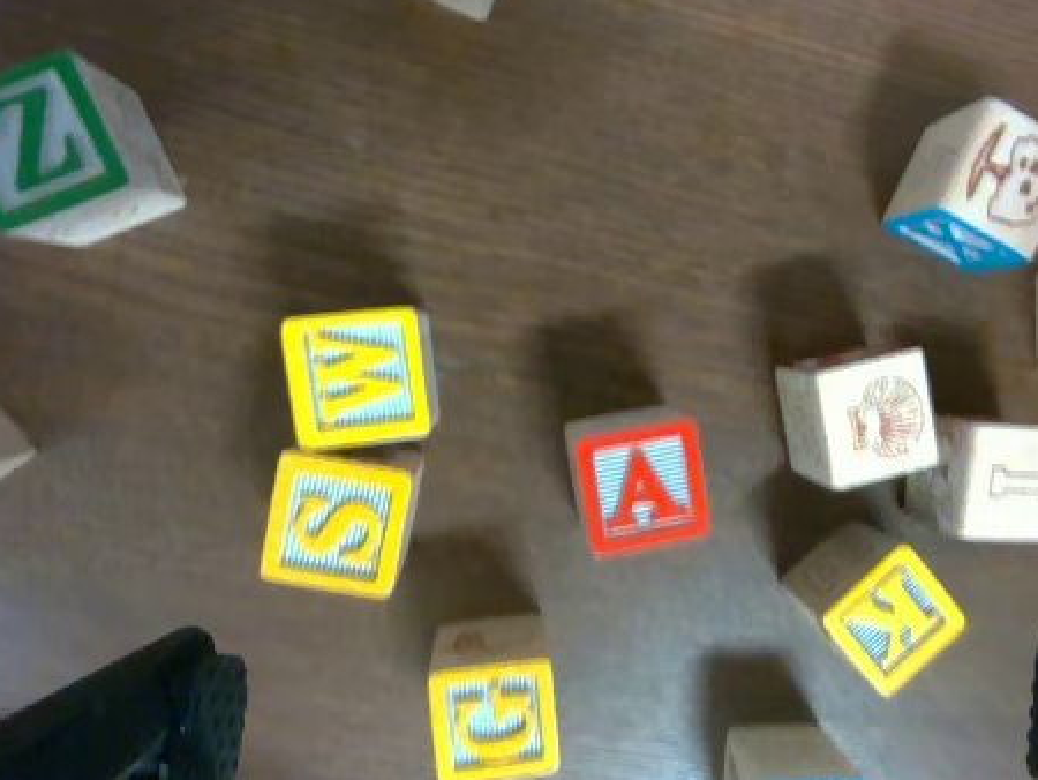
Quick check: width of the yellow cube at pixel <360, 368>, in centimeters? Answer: 3 cm
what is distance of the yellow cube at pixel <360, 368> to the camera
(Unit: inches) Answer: 7 in
